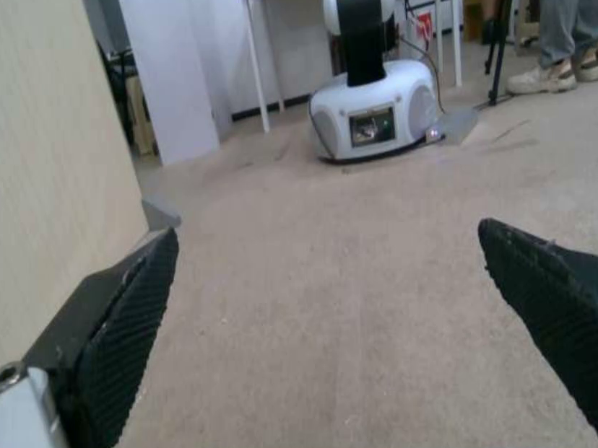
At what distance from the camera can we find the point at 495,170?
1.09 meters

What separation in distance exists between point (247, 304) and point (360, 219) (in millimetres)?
401

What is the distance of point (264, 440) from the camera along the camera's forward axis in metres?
0.57

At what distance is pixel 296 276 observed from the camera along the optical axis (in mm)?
908

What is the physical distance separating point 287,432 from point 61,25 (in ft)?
4.07

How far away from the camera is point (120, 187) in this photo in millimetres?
1399

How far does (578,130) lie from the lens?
1169mm

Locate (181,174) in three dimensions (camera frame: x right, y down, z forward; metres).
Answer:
(-0.671, -0.211, 2.019)

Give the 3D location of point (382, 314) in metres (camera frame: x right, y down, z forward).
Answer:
(0.171, 0.138, 0.723)

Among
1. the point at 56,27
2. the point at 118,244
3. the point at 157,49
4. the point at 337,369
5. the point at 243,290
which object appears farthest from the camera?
the point at 157,49

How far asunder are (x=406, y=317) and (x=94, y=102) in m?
1.23

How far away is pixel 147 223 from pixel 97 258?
0.30 metres

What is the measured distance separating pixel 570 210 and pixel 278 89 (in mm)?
2129

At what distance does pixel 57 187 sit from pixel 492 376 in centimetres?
124.3

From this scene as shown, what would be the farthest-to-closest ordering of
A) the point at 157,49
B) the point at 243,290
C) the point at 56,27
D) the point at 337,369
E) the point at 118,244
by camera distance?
the point at 157,49 → the point at 118,244 → the point at 56,27 → the point at 243,290 → the point at 337,369

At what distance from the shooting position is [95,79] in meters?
1.30

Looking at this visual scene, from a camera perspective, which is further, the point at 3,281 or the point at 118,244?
the point at 118,244

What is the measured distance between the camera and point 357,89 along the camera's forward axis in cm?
136.8

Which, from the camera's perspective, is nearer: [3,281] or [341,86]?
[3,281]

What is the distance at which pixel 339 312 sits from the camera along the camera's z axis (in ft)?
2.51

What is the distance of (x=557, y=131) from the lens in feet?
3.98

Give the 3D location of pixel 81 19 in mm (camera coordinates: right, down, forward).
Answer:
(-766, -542, 1226)

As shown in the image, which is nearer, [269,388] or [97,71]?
[269,388]
